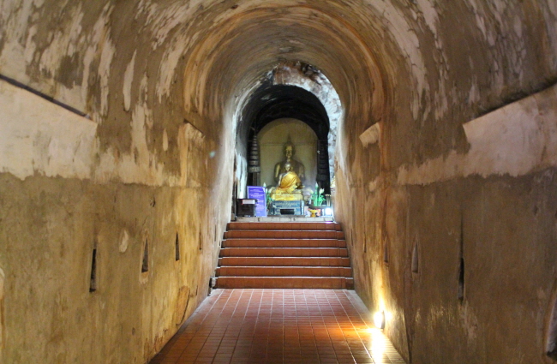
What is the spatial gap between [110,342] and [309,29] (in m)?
5.21

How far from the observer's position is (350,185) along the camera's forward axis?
8.64 meters

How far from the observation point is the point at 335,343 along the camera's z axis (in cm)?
536

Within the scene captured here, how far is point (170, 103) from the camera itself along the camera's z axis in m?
5.43

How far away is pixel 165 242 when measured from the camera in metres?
5.27

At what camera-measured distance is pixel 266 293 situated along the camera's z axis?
809cm

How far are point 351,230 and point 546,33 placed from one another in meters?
6.50

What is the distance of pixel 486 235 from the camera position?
115 inches

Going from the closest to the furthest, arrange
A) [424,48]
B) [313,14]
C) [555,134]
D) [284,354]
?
[555,134] < [424,48] < [284,354] < [313,14]

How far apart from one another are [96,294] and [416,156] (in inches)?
109

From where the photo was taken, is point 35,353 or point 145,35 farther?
point 145,35

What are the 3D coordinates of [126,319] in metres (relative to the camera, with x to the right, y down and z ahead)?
(-1.20, 1.08, 4.07)

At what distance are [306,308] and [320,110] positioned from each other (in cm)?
965

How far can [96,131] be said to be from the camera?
3.41 metres

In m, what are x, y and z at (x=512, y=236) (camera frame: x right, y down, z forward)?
(1.17, 0.27, 2.59)

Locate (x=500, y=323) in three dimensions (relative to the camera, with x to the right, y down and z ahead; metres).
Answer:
(1.16, 0.74, 2.69)

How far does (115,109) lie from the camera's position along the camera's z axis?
3795 millimetres

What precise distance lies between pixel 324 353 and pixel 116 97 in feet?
10.0

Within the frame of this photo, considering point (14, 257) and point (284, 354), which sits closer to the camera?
point (14, 257)

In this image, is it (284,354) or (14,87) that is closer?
(14,87)

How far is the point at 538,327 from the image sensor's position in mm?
2303

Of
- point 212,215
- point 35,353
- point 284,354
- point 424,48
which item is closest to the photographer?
point 35,353

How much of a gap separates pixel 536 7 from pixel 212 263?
22.5ft
